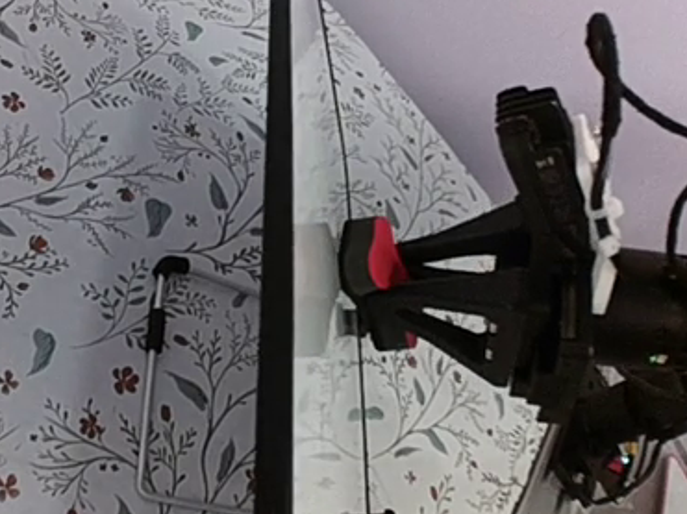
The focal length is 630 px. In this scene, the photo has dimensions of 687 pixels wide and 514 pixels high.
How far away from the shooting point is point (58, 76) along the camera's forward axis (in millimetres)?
403

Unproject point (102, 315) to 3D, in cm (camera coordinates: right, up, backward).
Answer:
(-13.5, -3.3, -33.7)

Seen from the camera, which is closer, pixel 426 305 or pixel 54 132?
pixel 426 305

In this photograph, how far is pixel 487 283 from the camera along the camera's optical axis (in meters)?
0.268

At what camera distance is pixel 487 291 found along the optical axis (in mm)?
266

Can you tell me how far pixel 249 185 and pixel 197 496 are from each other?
243mm

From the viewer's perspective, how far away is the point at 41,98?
0.385 meters

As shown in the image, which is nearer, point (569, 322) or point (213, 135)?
point (569, 322)

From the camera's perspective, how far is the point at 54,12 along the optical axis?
433mm

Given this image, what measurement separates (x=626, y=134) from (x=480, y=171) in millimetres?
195

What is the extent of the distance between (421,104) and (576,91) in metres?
0.204

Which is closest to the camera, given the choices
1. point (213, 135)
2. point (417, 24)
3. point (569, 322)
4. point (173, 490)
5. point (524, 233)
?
point (569, 322)

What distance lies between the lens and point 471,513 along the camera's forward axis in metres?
0.456

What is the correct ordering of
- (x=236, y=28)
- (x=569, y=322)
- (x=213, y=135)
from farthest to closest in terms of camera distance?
1. (x=236, y=28)
2. (x=213, y=135)
3. (x=569, y=322)

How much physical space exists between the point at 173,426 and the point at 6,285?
12.1 centimetres

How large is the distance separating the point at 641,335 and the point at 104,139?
34.8 centimetres

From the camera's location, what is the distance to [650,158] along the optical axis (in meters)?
0.684

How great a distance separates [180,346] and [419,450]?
20.0cm

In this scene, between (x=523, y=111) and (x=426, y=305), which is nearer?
(x=523, y=111)

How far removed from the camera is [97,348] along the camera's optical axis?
1.065ft

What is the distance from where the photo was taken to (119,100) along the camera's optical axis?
1.416ft

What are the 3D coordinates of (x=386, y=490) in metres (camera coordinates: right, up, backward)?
(0.031, -0.159, -0.412)

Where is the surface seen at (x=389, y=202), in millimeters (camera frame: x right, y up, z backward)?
(44, 52, -599)
